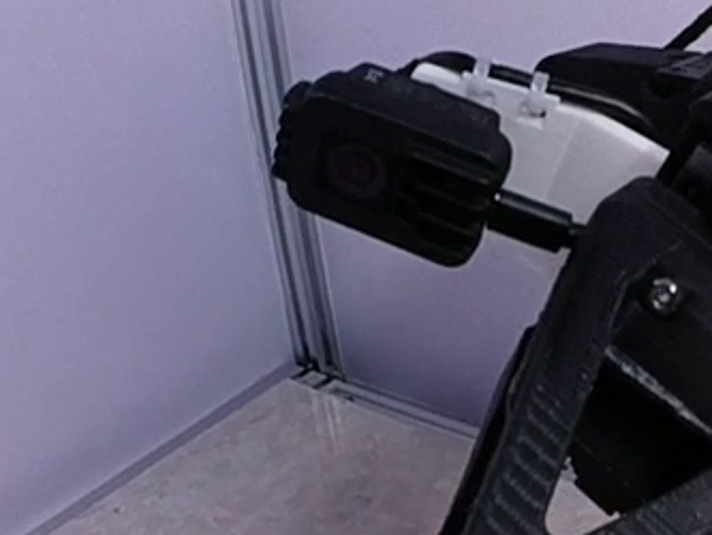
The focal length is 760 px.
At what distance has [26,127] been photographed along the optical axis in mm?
488

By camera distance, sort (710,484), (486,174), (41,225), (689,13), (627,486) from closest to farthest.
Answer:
(710,484)
(627,486)
(486,174)
(689,13)
(41,225)

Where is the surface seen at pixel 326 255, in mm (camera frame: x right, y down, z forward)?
(-27, -11, 679)

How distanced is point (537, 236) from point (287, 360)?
1.854 ft

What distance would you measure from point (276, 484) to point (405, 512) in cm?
10.1

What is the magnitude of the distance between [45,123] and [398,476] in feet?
1.15

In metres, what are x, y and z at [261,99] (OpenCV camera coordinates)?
(-0.080, -0.141, 0.625)

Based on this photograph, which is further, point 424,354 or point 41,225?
point 424,354

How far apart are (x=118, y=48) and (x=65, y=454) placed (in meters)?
0.31

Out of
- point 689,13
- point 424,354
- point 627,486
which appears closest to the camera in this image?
point 627,486

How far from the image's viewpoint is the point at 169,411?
62.2 centimetres

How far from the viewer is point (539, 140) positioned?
0.559 ft

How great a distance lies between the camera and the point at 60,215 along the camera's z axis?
20.46 inches

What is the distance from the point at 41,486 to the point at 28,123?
0.894ft

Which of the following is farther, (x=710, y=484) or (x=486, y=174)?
(x=486, y=174)

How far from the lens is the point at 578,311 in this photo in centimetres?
11.9

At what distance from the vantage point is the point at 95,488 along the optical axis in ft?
1.85

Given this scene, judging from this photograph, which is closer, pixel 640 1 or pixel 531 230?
pixel 531 230

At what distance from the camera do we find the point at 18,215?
0.49 m

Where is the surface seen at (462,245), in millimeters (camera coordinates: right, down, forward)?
(24, -5, 172)

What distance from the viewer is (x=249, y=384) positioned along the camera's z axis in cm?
68.5

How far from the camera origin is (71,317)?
21.23 inches

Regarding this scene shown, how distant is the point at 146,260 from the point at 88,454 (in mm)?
162
